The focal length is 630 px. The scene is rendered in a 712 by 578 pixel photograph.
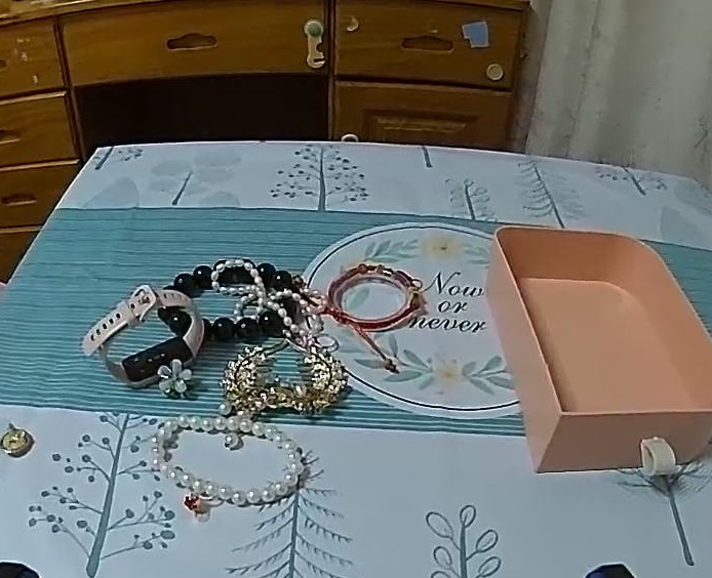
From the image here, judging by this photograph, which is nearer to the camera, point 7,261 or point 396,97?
point 396,97

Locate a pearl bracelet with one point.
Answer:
(230, 462)

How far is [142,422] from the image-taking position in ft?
1.132

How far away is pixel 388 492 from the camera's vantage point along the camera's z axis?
0.317 m

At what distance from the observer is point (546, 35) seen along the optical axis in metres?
0.988

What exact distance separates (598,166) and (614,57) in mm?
236

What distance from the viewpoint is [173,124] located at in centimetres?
126.1

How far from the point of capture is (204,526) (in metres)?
0.293

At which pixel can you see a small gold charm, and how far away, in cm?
(17, 437), 32.6 cm

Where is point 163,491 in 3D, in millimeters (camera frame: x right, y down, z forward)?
(-101, 105, 308)

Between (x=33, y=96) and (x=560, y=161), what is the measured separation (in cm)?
97.8

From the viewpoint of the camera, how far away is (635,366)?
0.400 m

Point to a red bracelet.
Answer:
[369,297]

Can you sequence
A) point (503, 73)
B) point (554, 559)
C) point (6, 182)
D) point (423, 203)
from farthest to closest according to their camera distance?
point (6, 182), point (503, 73), point (423, 203), point (554, 559)

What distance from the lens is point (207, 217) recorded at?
1.701 ft

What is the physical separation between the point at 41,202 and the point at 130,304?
3.477 feet

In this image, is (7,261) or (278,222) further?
(7,261)

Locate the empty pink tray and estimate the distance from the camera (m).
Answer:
(612, 355), 0.407 m

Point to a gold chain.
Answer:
(278, 393)

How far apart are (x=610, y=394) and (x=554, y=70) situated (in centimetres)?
74.9

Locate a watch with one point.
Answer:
(147, 338)

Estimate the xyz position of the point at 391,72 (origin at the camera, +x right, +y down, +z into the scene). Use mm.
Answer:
(69, -398, 1107)

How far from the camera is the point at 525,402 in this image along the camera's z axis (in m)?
0.355
